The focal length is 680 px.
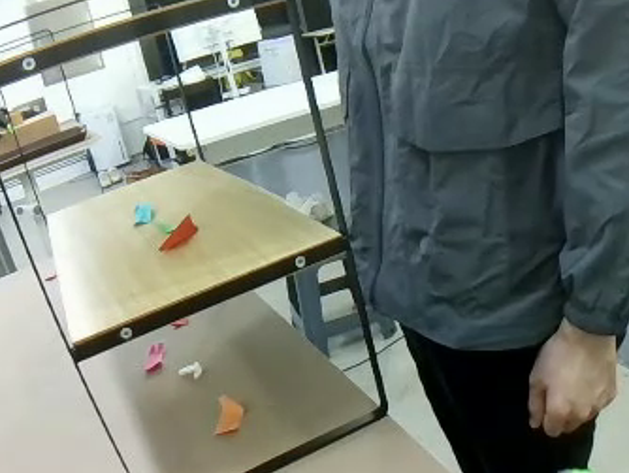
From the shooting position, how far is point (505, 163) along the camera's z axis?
565 millimetres

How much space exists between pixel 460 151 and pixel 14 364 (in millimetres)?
596

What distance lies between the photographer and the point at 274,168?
2.181 meters

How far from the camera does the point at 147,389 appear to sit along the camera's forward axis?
2.191ft

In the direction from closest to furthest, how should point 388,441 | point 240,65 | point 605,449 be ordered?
1. point 388,441
2. point 605,449
3. point 240,65

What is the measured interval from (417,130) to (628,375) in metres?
1.502

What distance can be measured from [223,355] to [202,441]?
0.143 meters

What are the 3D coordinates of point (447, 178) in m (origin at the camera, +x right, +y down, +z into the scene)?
(0.118, -0.053, 0.599)

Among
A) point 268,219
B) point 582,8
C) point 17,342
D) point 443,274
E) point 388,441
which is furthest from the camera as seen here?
point 17,342

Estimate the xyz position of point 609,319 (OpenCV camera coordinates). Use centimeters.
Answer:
(23.0, 6.2, 49.3)

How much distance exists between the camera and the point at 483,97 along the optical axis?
544 mm

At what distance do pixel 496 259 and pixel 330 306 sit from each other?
1880 mm

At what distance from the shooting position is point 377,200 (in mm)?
737

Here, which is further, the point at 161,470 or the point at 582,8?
the point at 161,470

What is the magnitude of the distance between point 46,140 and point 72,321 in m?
2.221

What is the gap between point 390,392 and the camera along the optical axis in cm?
208.0

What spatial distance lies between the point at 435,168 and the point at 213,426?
305mm

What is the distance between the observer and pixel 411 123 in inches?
23.41

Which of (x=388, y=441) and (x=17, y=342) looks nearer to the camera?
(x=388, y=441)

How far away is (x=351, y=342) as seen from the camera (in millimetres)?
2426

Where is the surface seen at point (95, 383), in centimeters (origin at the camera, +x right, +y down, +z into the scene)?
(-24.1, 15.6, 70.1)

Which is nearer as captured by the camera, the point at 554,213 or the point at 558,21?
the point at 558,21

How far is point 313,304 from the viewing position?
225.2 cm
